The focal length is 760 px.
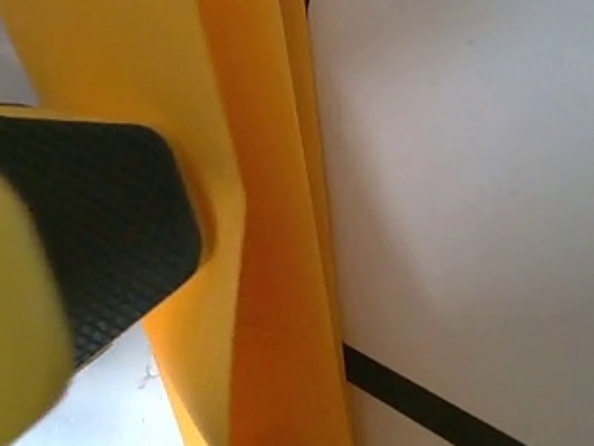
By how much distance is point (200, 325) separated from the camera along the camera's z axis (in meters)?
0.089

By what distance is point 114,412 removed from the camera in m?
0.123

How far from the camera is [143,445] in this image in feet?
0.386

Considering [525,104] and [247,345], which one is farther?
[247,345]

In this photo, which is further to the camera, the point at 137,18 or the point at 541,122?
the point at 137,18

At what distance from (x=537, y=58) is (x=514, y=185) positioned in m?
0.011

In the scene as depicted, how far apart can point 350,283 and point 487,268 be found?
0.055ft

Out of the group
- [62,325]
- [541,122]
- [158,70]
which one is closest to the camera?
[62,325]

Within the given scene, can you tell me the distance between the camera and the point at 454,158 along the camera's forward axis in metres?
0.073

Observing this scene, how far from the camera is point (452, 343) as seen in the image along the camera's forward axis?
7.5 centimetres

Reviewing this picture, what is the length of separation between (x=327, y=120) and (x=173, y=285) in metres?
0.025

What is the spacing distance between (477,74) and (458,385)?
0.030m

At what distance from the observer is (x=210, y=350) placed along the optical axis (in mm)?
89

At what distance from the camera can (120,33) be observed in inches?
3.61

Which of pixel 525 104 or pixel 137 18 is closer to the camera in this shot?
pixel 525 104

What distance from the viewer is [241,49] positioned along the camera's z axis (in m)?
0.085

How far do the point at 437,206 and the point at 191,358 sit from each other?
3.6 cm

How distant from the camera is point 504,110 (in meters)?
0.070

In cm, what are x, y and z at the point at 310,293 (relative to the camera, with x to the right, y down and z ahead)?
(0.1, 0.8, 8.4)

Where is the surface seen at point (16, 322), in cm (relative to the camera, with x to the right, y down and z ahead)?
(-1.6, 0.6, 4.3)

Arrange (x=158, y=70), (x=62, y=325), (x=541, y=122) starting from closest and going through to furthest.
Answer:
(x=62, y=325) → (x=541, y=122) → (x=158, y=70)

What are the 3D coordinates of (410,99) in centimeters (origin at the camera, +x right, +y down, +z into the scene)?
(1.1, -1.2, 7.6)

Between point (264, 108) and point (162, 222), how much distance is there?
1.8cm
